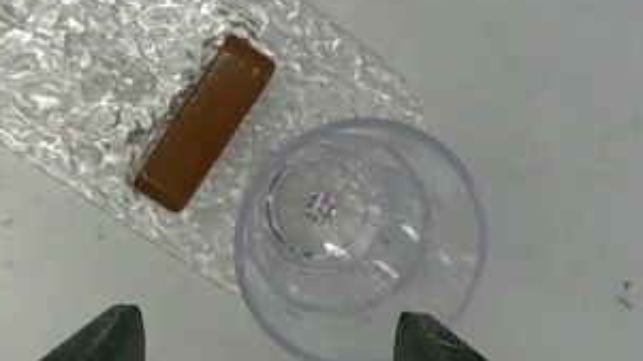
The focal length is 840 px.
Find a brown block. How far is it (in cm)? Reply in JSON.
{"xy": [193, 142], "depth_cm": 26.9}
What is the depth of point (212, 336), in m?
0.366
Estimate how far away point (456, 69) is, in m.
0.359
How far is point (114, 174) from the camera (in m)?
0.346
